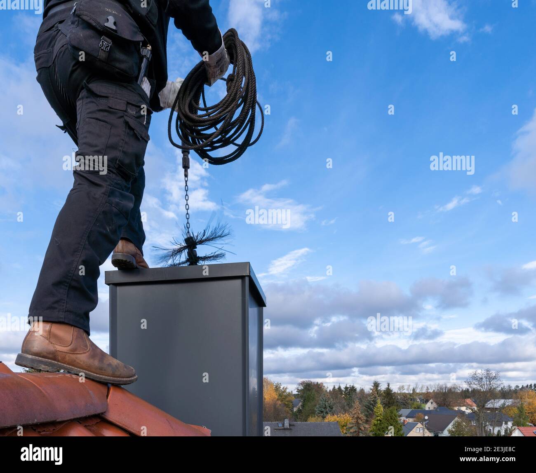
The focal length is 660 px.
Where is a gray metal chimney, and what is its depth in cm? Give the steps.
Location: (193, 343)
Opposite edges: (141, 270), (260, 434)
Size in pixels = √((260 - 141)² + (434 - 270)²) = 203 px
Real size ≈ 60.7 cm
Depth = focal length × real size / size in pixels = 660 × 60.7 / 203 = 197.3 cm
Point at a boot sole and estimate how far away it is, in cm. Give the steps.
Location: (74, 370)
Opposite edges: (16, 359), (133, 382)
Size in pixels = √((133 - 16)² + (382 - 359)²) = 119 px
Real size ≈ 26.8 cm
Depth = focal length × real size / size in pixels = 660 × 26.8 / 119 = 148.6 cm
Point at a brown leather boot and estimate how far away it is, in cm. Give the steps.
Location: (71, 354)
Opposite edges: (24, 339), (137, 376)
Size in pixels = √((137 - 24)² + (376 - 339)²) = 119 px
Real size ≈ 26.9 cm
Depth = focal length × real size / size in pixels = 660 × 26.9 / 119 = 149.2 cm
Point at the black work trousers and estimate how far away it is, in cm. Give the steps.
Location: (95, 178)
Opposite edges: (59, 24), (82, 328)
Size in pixels = √((82 - 59)² + (328 - 24)²) = 305 px
Real size ≈ 75.0 cm
Depth = focal length × real size / size in pixels = 660 × 75.0 / 305 = 162.3 cm
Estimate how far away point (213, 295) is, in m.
1.968
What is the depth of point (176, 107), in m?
2.508
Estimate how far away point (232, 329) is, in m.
1.928
